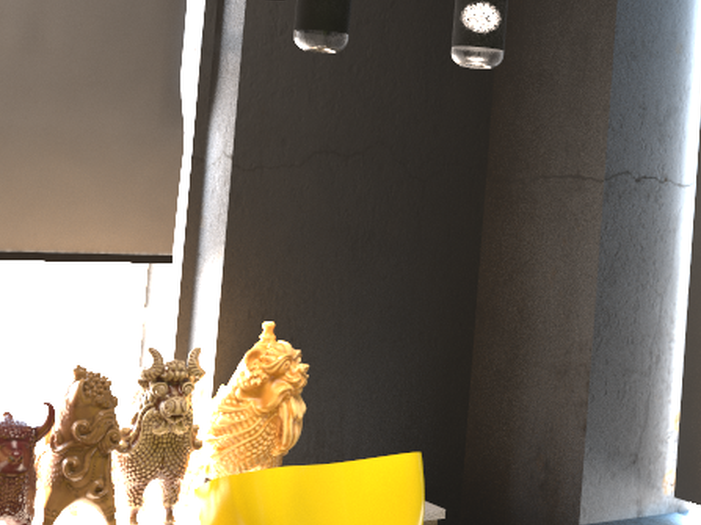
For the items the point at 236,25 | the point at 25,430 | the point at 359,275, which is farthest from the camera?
the point at 359,275

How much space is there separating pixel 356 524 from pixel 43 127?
1.71m

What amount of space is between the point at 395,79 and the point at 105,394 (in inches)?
65.4

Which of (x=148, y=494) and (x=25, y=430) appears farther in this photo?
(x=148, y=494)

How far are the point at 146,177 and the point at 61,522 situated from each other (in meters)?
1.17

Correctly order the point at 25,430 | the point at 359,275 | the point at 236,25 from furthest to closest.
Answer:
the point at 359,275 → the point at 236,25 → the point at 25,430

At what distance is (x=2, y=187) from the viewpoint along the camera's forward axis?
4.65 meters

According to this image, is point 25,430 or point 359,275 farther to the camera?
point 359,275

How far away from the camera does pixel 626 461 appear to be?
503 centimetres

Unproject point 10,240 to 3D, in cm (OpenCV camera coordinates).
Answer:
(-110, -8, 469)

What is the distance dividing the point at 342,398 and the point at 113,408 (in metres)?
1.14

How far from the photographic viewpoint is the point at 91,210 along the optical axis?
4817mm

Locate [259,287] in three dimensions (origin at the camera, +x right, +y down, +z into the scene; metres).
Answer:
(-0.31, 0.08, 4.94)

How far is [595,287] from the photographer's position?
16.0 feet

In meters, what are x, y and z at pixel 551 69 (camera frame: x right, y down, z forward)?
(0.75, -0.72, 5.10)

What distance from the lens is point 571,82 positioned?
5.00 m

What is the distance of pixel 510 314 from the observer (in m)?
5.28

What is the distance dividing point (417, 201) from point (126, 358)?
1.21 metres

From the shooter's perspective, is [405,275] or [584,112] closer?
[584,112]

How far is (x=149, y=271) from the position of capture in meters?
5.24

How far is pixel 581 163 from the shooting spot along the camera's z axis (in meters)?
4.95

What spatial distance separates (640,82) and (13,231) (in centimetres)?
221

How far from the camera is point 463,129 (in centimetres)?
534
